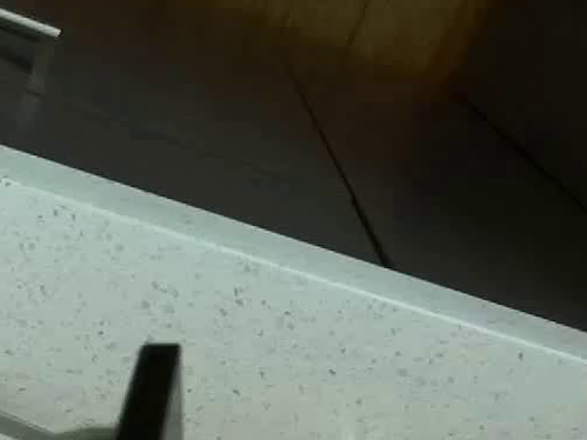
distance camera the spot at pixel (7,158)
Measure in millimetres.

375 mm

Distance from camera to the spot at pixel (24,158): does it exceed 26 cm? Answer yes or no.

yes

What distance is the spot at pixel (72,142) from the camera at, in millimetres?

452 mm

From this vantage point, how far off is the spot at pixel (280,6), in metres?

1.218 m

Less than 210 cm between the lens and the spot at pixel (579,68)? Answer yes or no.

yes

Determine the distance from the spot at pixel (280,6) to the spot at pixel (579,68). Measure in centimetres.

45.2 cm

